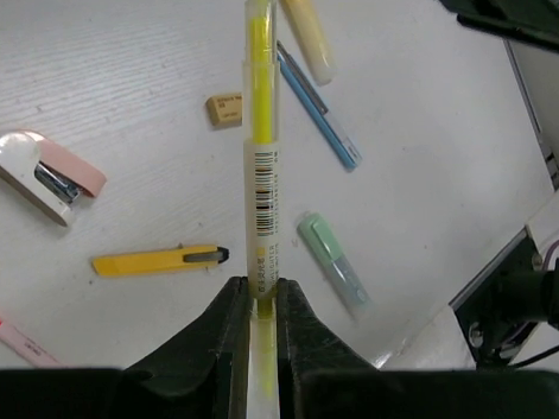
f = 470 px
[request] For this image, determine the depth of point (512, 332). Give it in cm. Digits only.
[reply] 58.1
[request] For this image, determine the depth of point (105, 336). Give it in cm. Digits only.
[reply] 32.0
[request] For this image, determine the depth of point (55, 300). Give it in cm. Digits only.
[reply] 30.6
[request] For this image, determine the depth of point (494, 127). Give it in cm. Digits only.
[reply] 62.9
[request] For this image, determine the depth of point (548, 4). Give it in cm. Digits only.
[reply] 12.7
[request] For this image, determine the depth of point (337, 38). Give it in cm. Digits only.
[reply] 48.6
